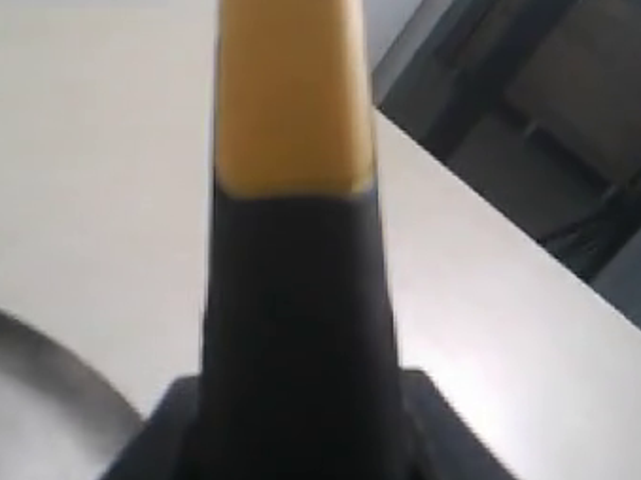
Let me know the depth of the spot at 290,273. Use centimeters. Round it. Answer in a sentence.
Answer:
In camera coordinates, the spot at 290,273 has a depth of 9 cm.
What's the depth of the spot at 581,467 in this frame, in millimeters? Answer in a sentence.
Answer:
From where the picture was taken, the spot at 581,467 is about 605 mm away.
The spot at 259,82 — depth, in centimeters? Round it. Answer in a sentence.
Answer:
In this image, the depth of the spot at 259,82 is roughly 9 cm.
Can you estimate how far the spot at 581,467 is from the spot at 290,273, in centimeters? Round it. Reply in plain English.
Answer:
Straight-line distance, the spot at 290,273 to the spot at 581,467: 56 cm.
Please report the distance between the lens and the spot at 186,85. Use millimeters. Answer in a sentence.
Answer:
The camera sees the spot at 186,85 at a depth of 730 mm.
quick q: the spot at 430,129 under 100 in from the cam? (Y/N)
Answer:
Y
